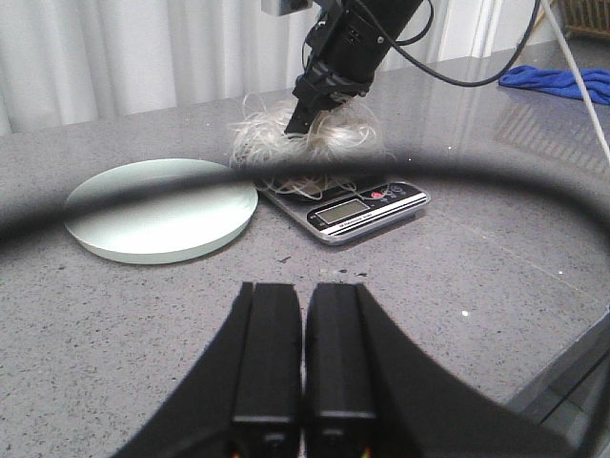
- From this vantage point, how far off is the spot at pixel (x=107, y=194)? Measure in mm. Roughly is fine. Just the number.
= 502
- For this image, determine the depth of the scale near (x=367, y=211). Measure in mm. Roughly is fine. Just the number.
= 466
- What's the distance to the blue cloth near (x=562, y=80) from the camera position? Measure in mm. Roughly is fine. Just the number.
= 939
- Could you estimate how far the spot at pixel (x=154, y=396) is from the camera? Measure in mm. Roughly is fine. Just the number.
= 299
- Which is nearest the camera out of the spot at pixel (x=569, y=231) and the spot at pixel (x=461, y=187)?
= spot at pixel (x=569, y=231)
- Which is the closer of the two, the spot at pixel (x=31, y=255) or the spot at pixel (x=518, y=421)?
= spot at pixel (x=518, y=421)
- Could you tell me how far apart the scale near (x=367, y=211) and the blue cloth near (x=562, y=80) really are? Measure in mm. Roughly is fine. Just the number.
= 702
